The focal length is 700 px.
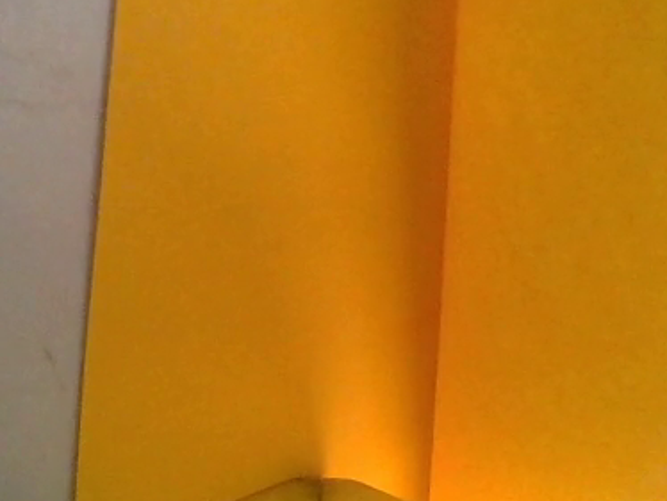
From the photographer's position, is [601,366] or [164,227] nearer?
[164,227]

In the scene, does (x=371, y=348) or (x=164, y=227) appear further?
(x=371, y=348)

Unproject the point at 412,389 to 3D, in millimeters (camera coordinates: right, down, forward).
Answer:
(11, 20, 99)

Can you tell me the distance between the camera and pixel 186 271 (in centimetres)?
6.5

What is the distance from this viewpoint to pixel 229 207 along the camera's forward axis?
67mm

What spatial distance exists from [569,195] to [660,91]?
0.047 feet

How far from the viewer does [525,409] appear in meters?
0.090

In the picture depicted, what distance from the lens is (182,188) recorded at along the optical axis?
2.45 inches

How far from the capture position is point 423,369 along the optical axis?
100 mm

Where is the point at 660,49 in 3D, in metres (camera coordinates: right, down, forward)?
(0.035, -0.022, 0.076)

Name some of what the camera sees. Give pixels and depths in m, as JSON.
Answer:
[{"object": "paper", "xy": [271, 184], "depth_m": 0.070}]

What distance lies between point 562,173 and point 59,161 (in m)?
0.056

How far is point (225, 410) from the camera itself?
0.242 feet

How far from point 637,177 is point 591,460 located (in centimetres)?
3.4

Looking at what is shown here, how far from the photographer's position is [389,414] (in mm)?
96

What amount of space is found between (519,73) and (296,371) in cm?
4.3

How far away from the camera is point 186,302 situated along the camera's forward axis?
0.066m
